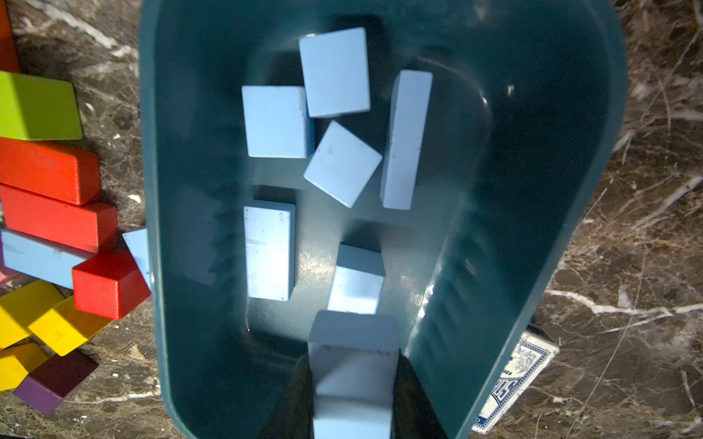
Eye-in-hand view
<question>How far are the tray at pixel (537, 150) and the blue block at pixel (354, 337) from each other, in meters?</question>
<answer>0.110 m</answer>
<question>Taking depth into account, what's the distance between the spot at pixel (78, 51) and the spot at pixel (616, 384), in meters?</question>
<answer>0.431 m</answer>
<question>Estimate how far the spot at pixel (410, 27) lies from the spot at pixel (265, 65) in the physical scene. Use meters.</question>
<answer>0.077 m</answer>
